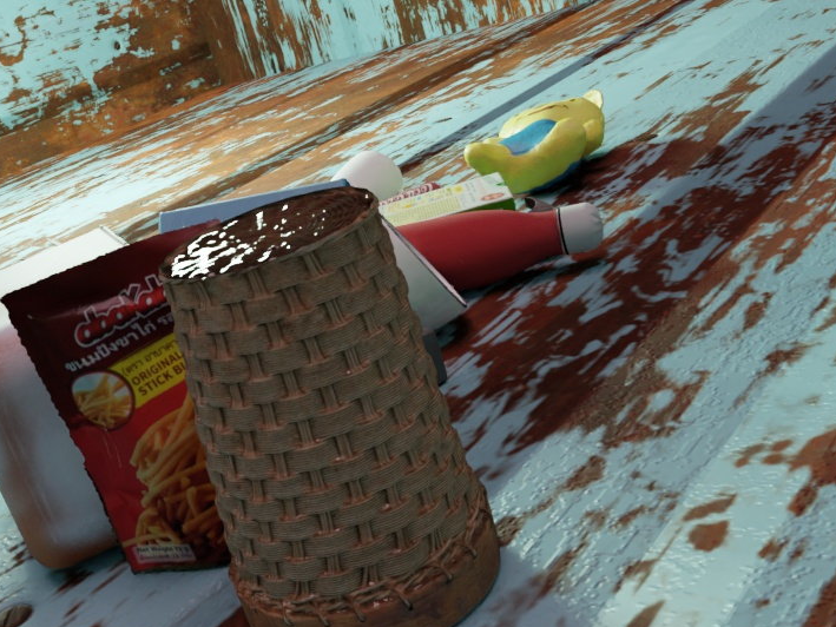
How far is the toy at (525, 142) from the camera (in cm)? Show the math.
Opposite edges: (473, 169), (602, 95)
Physical span ≈ 18.0 cm
Span in pixels = sqrt((602 - 473)^2 + (169 - 95)^2) = 149 px
Focal length ≈ 1080 px
Distance from the camera = focal length * physical span / span in pixels = 1080 * 18.0 / 149 = 130.5 cm
